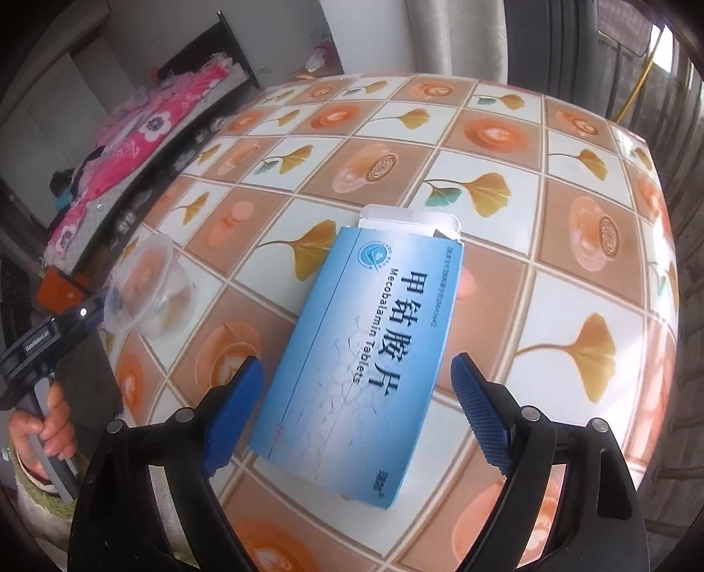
1. Give me the range from the camera to the blue medicine box at <361, 351>. A rough figure will do. Write numbers in words.
eleven centimetres
2. For the log: distance between the spot at pixel <164, 177> and the blue medicine box at <361, 351>? A rough figure will do. Write numbers in words.
two hundred sixteen centimetres
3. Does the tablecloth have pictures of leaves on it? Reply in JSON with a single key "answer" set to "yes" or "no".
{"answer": "yes"}
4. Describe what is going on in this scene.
A gripper is positioned over a table with a checkered, patterned cloth, and a light blue box labelled Mecobalamin Tablets lies between its jaws. A clear plastic container sits on the left side of the table, near a hand holding a dark device. A bed with pink floral bedding is in the background.
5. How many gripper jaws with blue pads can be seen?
Two gripper jaws with blue pads can be seen.
